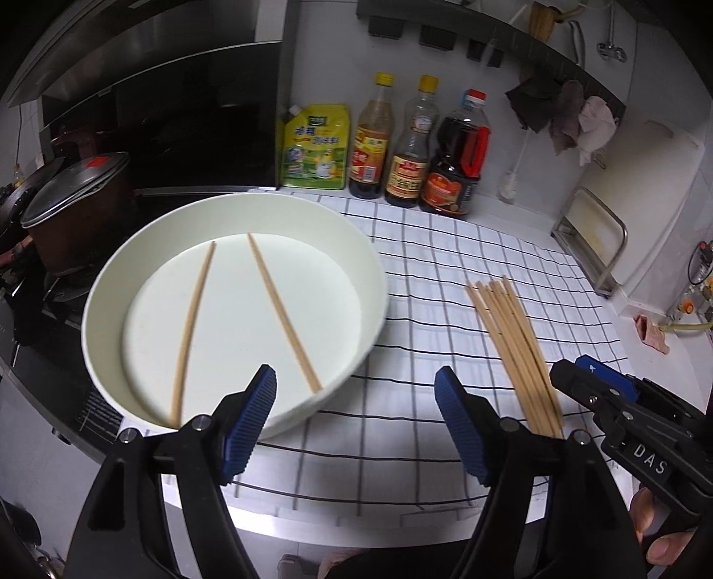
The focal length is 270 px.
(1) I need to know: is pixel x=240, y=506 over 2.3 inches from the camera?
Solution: yes
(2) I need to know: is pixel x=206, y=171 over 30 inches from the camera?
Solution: no
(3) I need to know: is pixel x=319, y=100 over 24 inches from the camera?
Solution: no
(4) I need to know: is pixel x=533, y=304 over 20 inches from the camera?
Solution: no
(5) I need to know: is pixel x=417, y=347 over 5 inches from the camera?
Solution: yes
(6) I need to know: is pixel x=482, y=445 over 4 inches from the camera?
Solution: no
